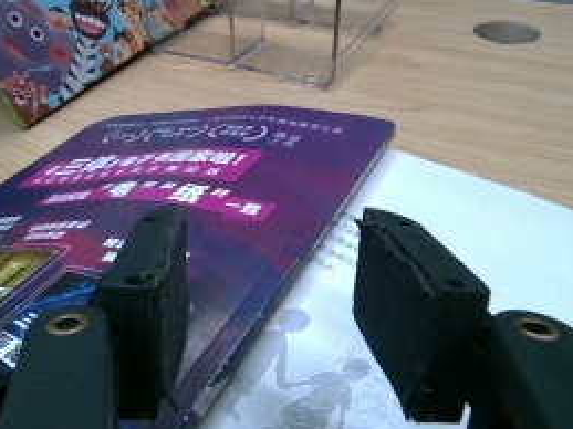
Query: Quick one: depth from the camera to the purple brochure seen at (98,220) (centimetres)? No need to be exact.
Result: about 17 centimetres
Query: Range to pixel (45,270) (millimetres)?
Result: about 151 millimetres
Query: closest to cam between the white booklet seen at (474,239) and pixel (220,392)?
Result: pixel (220,392)
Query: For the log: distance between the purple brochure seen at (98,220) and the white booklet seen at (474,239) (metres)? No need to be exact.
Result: about 0.13 metres
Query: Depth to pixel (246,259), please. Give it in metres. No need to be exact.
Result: about 0.15 metres
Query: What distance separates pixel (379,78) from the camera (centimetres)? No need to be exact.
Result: about 35 centimetres
